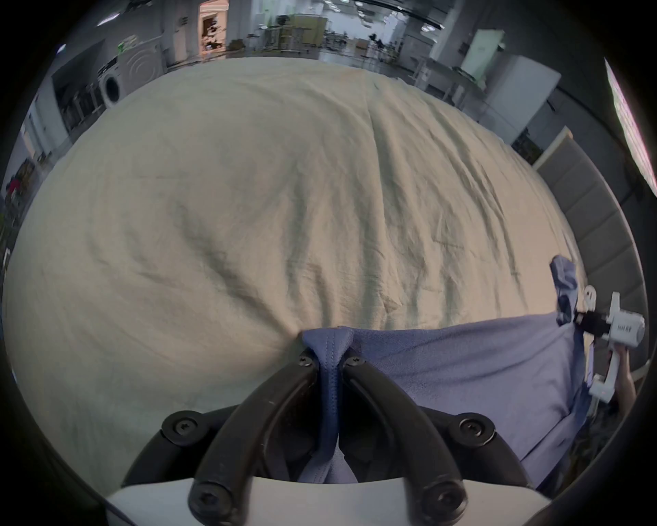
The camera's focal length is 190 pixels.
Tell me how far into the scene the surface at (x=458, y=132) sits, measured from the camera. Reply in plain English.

About 0.282 metres.

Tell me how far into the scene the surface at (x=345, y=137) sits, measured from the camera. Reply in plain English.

About 0.168 metres.

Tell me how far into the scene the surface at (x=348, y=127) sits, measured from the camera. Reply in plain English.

About 0.175 metres.

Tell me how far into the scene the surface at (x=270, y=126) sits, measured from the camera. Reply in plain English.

About 0.149 metres.

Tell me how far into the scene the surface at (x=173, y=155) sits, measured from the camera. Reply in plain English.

About 0.116 metres.

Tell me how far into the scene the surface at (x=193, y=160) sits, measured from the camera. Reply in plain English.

About 0.117 metres.

